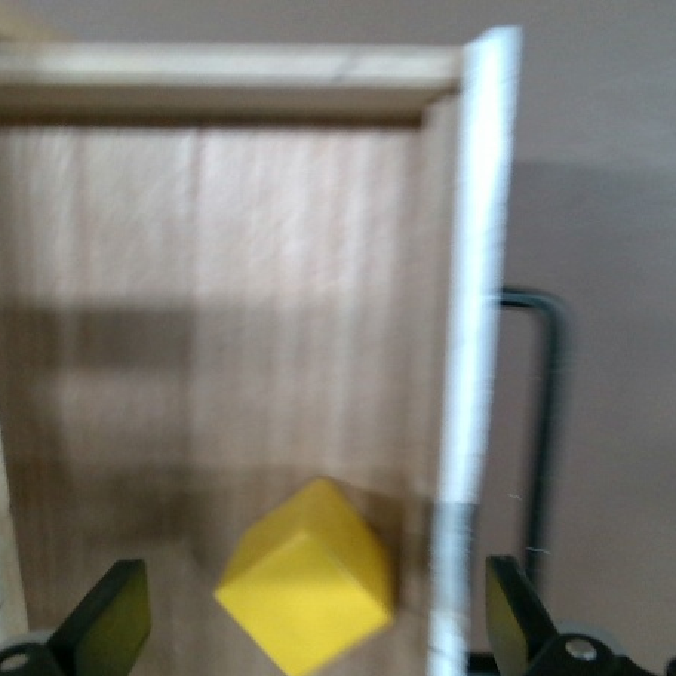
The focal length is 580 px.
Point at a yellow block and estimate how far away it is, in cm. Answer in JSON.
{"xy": [307, 584], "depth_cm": 21.6}
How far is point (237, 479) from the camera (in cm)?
26.3
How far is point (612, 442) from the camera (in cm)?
35.8
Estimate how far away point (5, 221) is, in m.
0.245
